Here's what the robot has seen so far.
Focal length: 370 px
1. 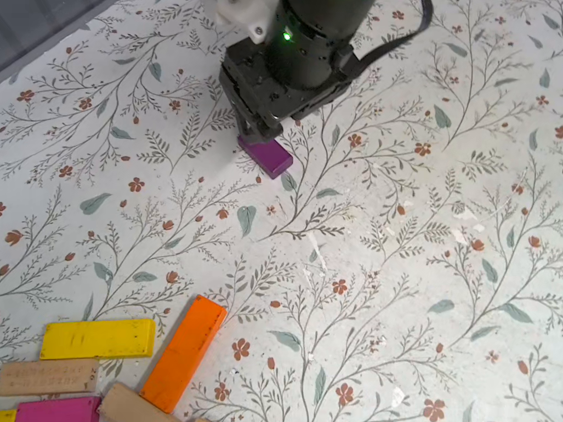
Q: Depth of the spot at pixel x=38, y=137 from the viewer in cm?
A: 43 cm
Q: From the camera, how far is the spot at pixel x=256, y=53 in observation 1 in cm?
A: 29 cm
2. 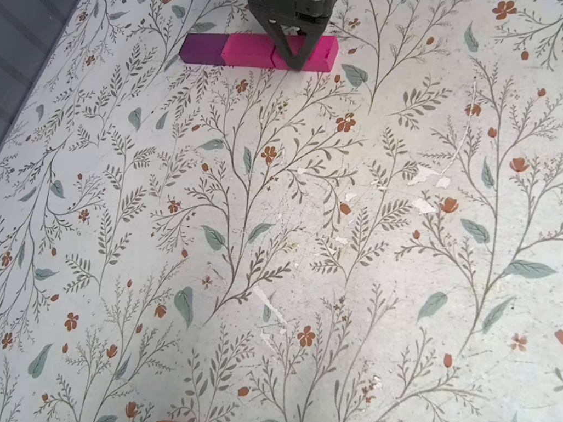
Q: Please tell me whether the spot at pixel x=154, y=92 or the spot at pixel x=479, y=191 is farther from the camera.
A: The spot at pixel x=154, y=92
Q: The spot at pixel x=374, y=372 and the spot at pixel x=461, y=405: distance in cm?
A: 6 cm
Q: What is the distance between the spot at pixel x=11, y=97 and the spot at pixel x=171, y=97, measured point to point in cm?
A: 28 cm
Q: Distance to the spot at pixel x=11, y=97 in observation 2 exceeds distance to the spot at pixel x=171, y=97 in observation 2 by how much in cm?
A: 11 cm
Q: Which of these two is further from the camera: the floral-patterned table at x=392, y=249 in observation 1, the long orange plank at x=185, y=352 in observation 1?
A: The floral-patterned table
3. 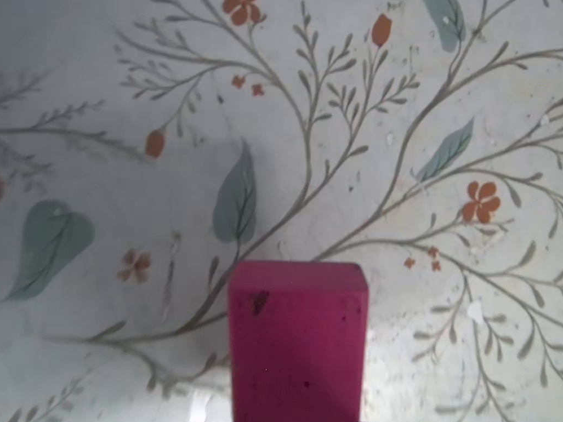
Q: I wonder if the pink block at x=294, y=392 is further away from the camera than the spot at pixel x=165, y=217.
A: No
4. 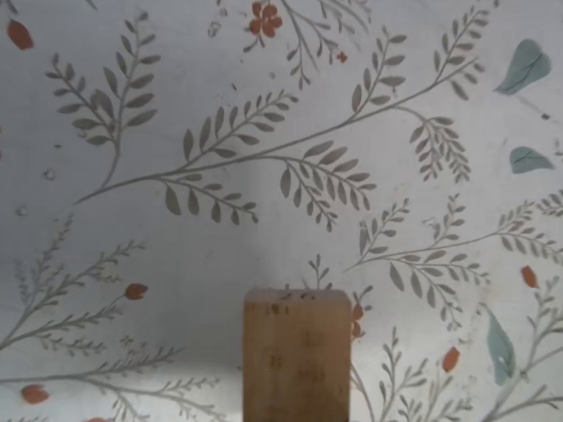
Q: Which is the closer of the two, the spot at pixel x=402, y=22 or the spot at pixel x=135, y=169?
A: The spot at pixel x=135, y=169
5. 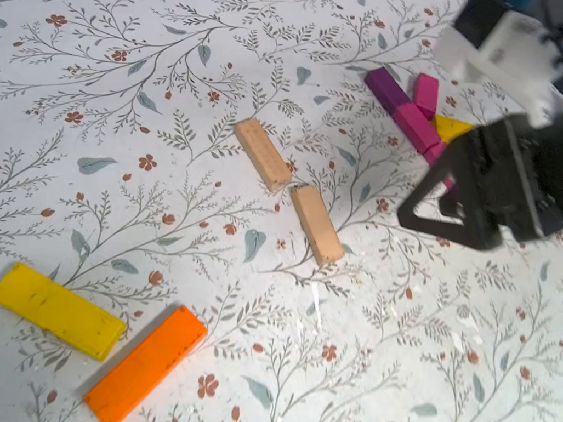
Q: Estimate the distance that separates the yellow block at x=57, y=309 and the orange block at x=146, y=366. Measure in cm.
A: 7 cm
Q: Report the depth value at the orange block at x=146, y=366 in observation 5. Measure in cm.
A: 26 cm
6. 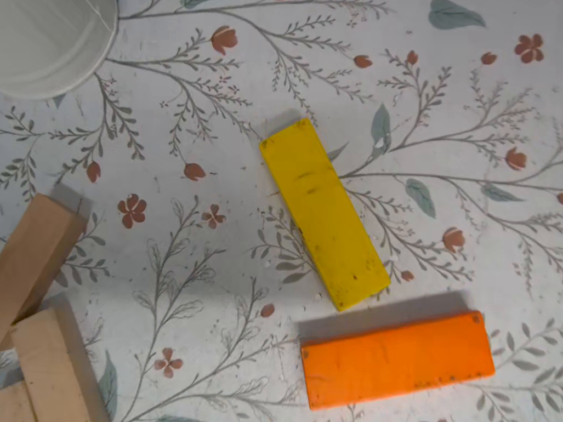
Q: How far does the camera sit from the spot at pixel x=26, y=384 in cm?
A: 18 cm
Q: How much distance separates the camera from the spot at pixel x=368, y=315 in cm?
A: 19 cm
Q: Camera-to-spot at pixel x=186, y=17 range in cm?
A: 22 cm
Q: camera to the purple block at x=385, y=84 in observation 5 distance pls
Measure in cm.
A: 46 cm
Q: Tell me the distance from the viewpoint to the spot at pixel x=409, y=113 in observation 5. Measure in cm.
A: 45 cm
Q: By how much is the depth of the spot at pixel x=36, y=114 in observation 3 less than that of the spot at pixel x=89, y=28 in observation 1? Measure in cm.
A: 40 cm
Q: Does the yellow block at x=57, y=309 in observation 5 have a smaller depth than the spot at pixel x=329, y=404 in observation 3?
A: No
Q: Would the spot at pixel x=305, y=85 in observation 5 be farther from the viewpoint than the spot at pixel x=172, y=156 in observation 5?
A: Yes
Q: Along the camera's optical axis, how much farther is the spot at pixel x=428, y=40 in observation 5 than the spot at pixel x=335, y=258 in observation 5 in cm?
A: 21 cm
